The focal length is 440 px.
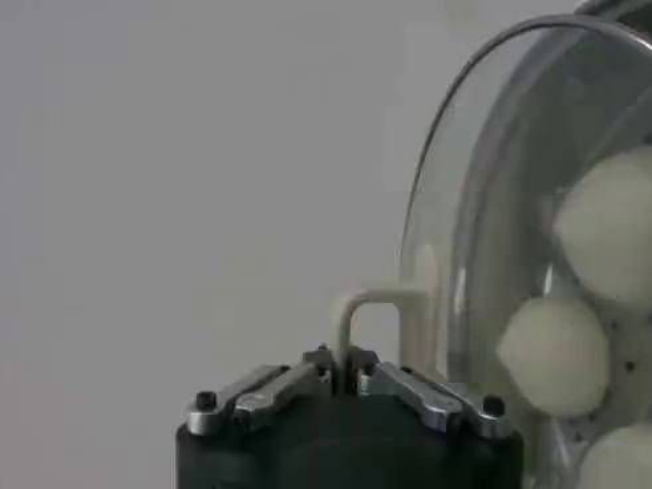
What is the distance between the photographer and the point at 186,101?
51.3cm

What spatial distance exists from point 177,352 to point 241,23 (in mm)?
399

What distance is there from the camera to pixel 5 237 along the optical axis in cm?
49.5

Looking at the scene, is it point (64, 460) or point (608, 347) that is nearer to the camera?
point (608, 347)

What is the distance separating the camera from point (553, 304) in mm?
282

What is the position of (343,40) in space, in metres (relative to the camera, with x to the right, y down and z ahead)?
(0.020, -0.243, 0.522)

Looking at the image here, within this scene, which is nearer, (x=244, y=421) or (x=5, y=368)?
(x=244, y=421)

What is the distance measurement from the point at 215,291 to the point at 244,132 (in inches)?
7.68

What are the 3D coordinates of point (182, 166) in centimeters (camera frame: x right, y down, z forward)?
(-17.1, -9.2, 51.7)

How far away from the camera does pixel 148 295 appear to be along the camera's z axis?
517mm

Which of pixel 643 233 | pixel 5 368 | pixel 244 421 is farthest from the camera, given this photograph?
pixel 5 368

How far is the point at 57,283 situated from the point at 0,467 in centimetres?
22.1

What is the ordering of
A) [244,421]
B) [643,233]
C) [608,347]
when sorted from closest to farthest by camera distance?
[244,421] → [643,233] → [608,347]

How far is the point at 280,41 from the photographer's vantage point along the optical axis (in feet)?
1.698

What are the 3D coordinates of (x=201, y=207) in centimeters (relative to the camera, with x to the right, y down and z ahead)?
(-15.0, -4.4, 52.3)

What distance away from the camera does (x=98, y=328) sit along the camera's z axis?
51.0 centimetres

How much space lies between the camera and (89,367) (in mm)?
509

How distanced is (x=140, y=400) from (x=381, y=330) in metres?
0.303

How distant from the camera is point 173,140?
1.684 ft

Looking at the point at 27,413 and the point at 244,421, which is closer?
the point at 244,421

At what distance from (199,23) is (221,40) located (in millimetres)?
32

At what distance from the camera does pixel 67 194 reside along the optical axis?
501 mm

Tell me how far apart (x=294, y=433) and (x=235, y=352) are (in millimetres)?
431
